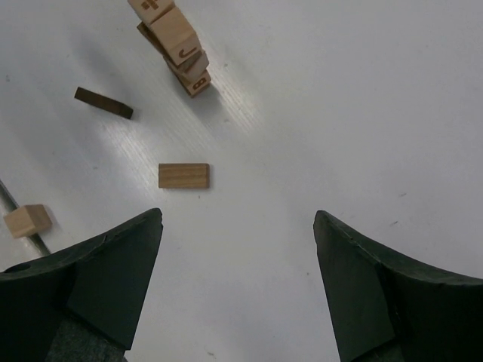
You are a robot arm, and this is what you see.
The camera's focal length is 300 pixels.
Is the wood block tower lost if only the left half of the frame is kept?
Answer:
No.
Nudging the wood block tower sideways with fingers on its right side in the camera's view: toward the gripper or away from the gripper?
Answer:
Away from the gripper.
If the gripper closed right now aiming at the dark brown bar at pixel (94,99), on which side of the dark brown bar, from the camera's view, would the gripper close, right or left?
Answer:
Right.
